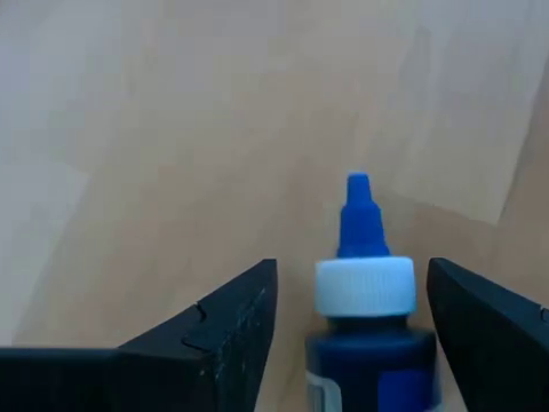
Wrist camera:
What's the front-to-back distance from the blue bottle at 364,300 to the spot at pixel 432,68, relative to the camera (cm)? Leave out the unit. 2.8
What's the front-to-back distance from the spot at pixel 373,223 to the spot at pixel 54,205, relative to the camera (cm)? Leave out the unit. 2.9
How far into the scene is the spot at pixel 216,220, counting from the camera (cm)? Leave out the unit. 12.5
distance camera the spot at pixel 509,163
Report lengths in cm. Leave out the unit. 11.3
